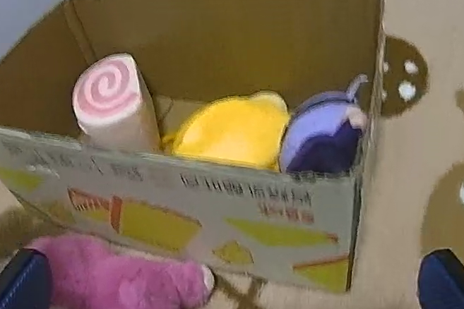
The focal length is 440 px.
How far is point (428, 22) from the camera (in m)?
0.405
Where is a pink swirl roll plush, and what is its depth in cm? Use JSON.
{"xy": [114, 106], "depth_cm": 29.2}
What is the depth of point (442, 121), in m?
0.304
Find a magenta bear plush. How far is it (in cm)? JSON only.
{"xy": [129, 304], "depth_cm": 19.5}
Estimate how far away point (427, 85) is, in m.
0.335
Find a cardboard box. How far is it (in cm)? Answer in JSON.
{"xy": [200, 46], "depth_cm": 31.7}
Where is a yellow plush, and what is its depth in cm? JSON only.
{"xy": [239, 132], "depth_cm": 27.0}
